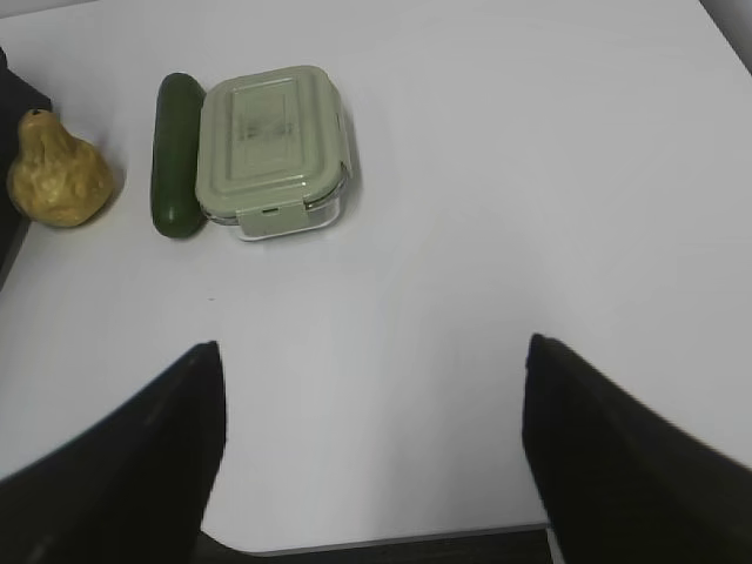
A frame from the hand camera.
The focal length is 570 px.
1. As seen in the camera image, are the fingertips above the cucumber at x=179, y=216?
No
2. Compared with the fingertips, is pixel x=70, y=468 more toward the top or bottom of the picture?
Bottom
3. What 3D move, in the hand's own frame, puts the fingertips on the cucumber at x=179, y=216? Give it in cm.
13.3 cm left, 6.9 cm down and 29.4 cm forward
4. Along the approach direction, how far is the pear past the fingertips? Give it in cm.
Around 31.2 cm
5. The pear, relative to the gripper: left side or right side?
Left
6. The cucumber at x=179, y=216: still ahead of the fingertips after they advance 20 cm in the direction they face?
Yes
